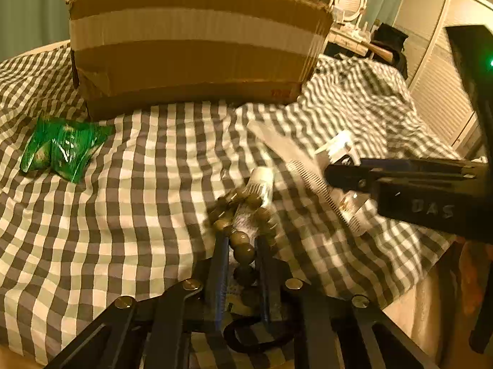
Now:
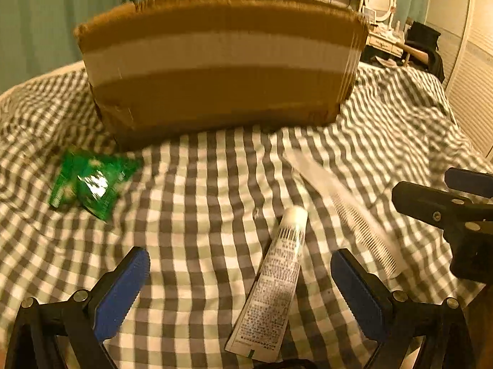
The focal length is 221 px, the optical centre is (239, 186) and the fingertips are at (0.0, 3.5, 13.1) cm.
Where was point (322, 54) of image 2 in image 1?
[287, 36]
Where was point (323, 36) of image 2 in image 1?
[291, 21]
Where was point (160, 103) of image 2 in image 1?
[136, 72]
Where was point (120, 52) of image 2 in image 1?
[105, 21]
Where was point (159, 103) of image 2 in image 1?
[135, 72]
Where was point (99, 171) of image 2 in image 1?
[71, 136]
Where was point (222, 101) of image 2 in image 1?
[193, 74]
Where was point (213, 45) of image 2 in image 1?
[191, 20]
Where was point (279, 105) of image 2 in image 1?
[245, 80]
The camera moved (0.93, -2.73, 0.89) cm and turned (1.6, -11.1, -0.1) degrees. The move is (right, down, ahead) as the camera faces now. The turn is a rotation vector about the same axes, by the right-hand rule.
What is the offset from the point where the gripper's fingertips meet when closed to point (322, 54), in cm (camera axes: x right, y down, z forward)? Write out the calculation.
Match in image 1: (287, 36)
Lens distortion: too large to triangulate
Estimated depth ≈ 17.0 cm
Right of the camera ≈ 7.8 cm
Down from the camera ≈ -12.5 cm
Offset = (right, down, depth) - fingertips = (7.8, -12.5, 17.0) - (0.0, 3.5, 13.1) = (7.8, -16.0, 3.9) cm
Between the fingers? no
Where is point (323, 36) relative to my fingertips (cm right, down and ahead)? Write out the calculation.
Match in image 1: (291, 21)
Lens distortion: too large to triangulate
Estimated depth ≈ 15.6 cm
Right of the camera ≈ 7.7 cm
Down from the camera ≈ -13.7 cm
Offset = (right, down, depth) - fingertips = (7.7, -13.7, 15.6) - (0.0, 3.5, 13.1) = (7.7, -17.2, 2.5) cm
Between the fingers? no
